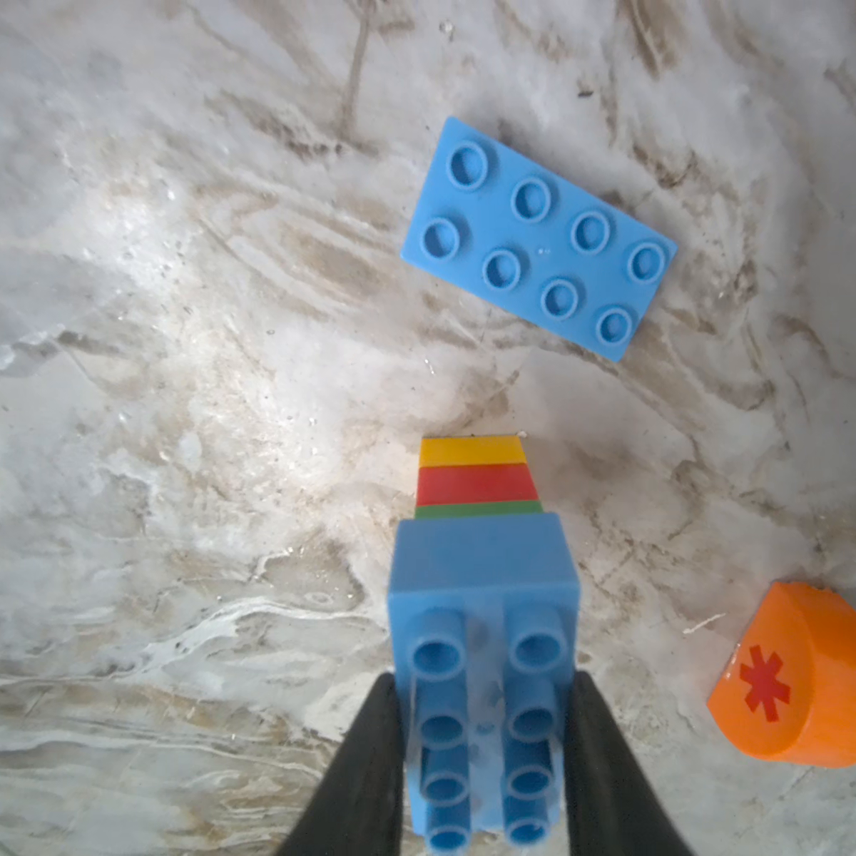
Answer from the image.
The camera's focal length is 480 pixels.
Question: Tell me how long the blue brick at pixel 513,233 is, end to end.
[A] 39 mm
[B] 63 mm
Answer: B

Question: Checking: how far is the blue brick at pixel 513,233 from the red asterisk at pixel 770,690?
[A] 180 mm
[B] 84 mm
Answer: A

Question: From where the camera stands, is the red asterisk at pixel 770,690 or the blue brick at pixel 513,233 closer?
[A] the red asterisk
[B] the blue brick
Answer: B

